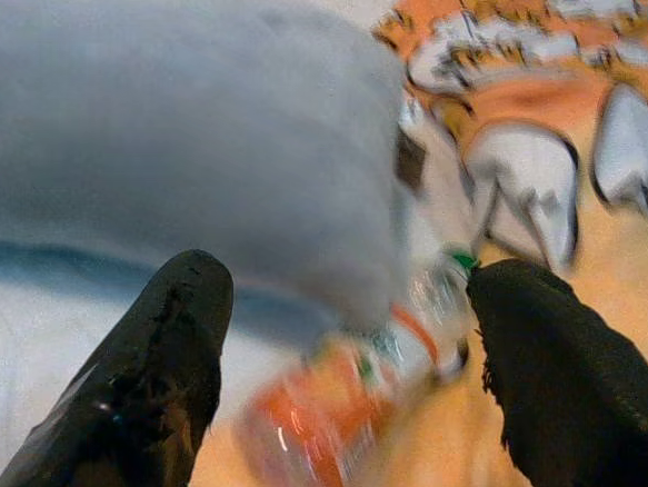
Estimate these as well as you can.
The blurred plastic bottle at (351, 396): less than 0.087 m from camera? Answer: no
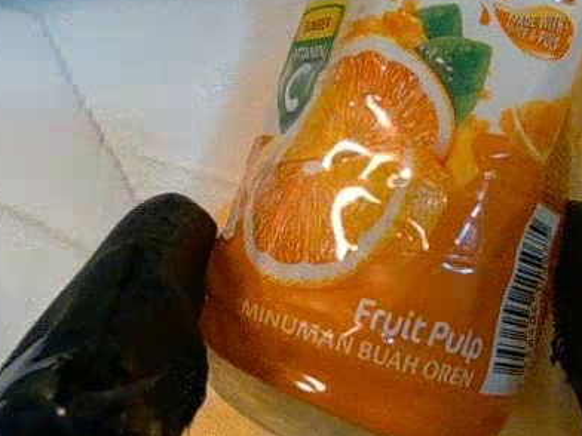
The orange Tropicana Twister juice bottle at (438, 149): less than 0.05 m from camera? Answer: no
